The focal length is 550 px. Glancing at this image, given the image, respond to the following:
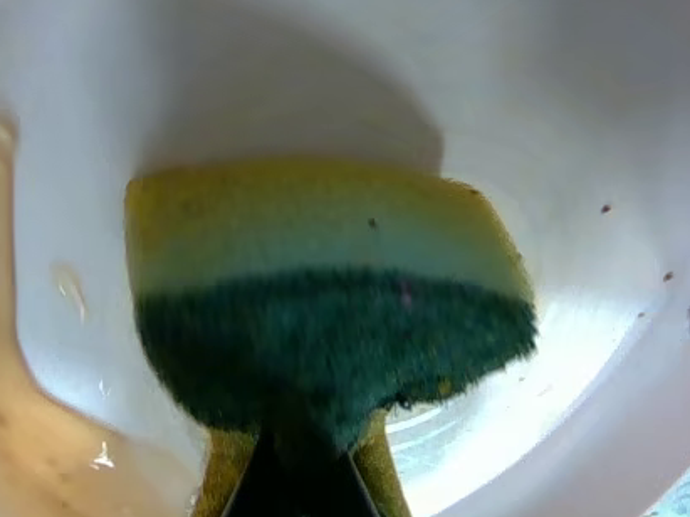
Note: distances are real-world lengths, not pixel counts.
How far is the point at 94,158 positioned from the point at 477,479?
0.150m

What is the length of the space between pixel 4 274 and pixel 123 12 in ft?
0.157

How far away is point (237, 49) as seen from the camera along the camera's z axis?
0.090 metres

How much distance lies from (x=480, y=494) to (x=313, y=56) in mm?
149

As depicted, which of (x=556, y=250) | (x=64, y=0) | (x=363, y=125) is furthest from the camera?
(x=556, y=250)

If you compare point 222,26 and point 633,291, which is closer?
point 222,26

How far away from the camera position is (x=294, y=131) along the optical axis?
0.326ft

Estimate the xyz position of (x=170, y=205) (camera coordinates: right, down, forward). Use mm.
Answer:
(-30, -9, 92)

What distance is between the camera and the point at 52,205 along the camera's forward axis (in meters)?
0.088

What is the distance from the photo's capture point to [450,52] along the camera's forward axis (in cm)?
10.5

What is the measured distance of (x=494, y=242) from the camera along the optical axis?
11.8 centimetres

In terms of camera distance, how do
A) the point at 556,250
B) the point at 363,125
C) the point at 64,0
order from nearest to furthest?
the point at 64,0 < the point at 363,125 < the point at 556,250

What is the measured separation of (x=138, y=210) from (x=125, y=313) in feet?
0.069

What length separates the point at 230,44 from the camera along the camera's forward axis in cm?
8.9

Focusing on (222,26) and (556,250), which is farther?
(556,250)

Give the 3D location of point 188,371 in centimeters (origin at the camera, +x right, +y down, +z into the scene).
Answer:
(-2.6, 1.8, 8.7)

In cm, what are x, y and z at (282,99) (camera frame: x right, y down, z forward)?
(-1.1, -2.8, 9.6)

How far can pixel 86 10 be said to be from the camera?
0.255 ft

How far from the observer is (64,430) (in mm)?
104

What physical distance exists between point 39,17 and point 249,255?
0.046 m

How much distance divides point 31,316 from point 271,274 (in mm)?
45

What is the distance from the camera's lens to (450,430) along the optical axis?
158 mm

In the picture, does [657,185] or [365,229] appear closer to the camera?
[365,229]
